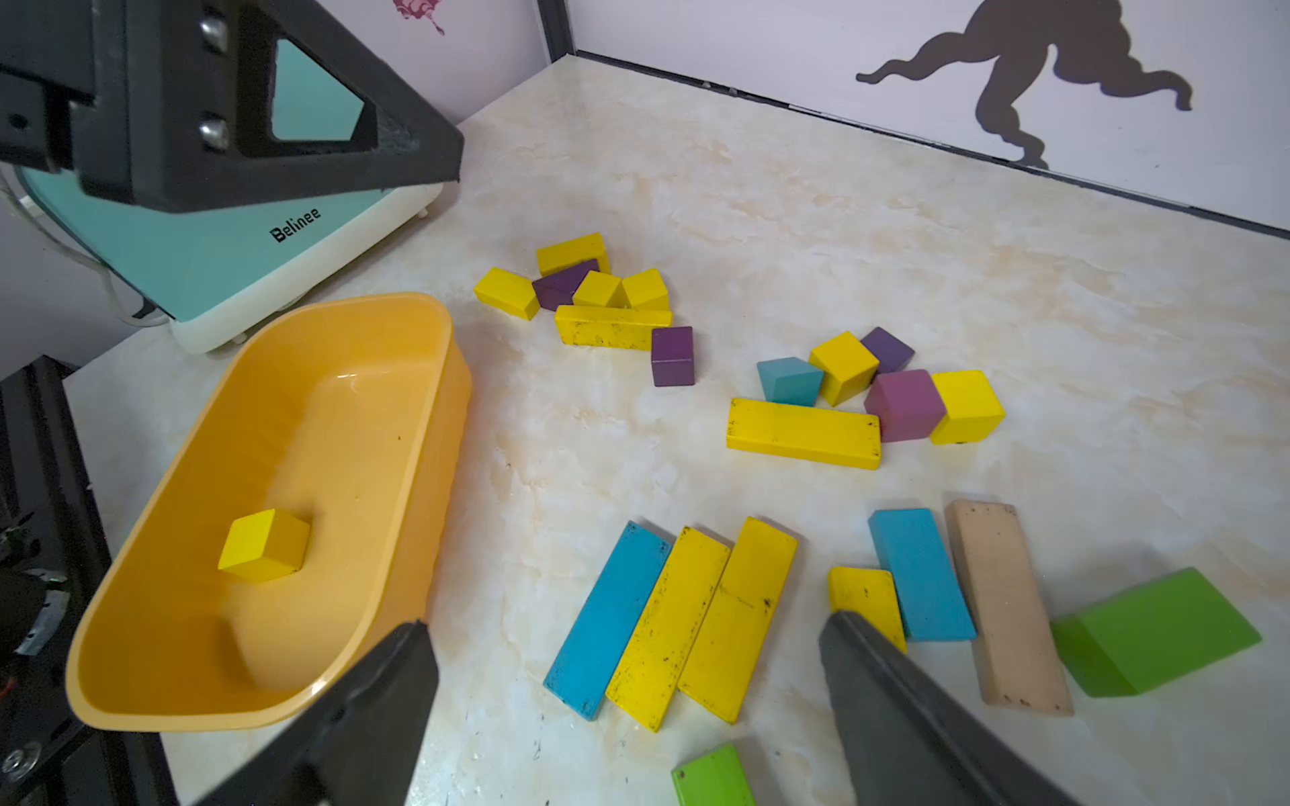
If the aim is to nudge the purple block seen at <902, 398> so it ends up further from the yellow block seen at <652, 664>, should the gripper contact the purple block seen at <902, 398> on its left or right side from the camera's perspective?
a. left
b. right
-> a. left
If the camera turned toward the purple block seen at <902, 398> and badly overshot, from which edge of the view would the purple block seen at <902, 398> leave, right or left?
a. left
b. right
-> a. left
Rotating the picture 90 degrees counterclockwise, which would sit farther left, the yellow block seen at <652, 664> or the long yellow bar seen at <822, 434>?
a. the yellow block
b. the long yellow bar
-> b. the long yellow bar
